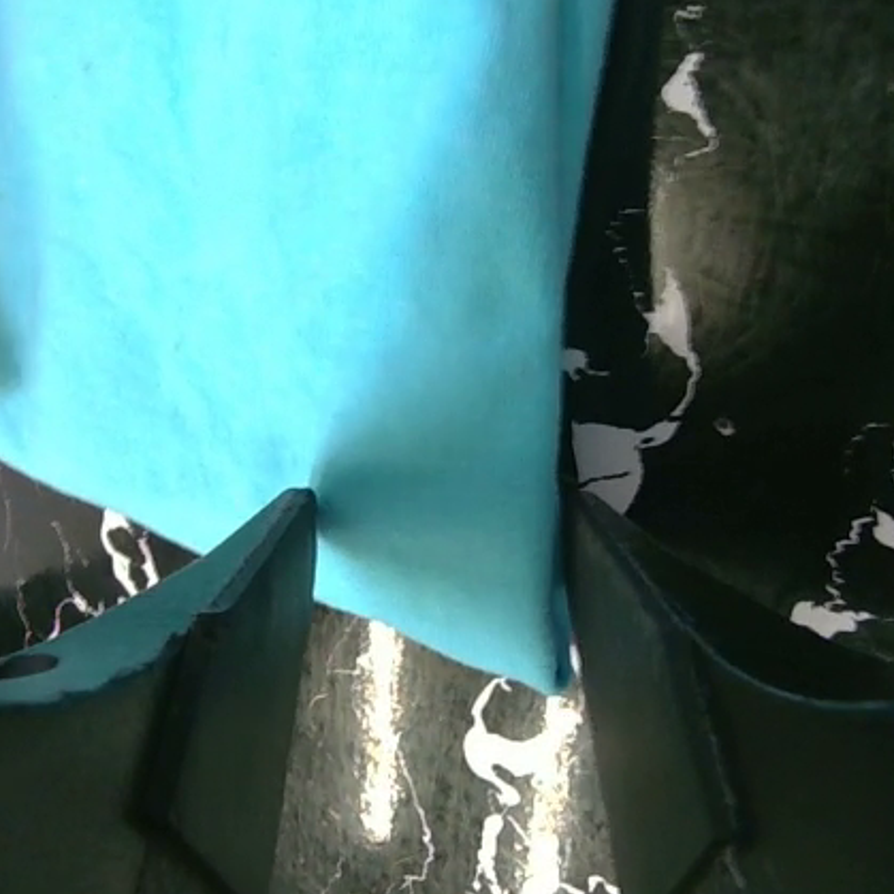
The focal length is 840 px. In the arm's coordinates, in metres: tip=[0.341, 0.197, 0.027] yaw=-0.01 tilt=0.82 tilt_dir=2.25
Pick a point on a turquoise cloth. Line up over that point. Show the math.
Turquoise cloth: at (237, 141)
Spot straight below the gripper: (438, 510)
Gap right in the picture: about -0.040 m
Gap up in the picture: about 0.064 m
Picture right, in the arm's axes = (cos(yaw), sin(yaw)) = (cos(-0.01), sin(-0.01)) = (1.000, -0.010)
Picture up, in the arm's axes = (-sin(yaw), cos(yaw)) = (0.010, 1.000)
Move = gap right * picture right + gap up * picture up = -0.040 * (1.000, -0.010) + 0.064 * (0.010, 1.000) = (-0.039, 0.064) m
New position = tip + move = (0.341, 0.197) + (-0.039, 0.064) = (0.302, 0.261) m
Length of the move = sqrt((-0.039)^2 + 0.064^2) = 0.075 m
Already lined up (within 0.02 m)? 0.075 >= 0.02, so no
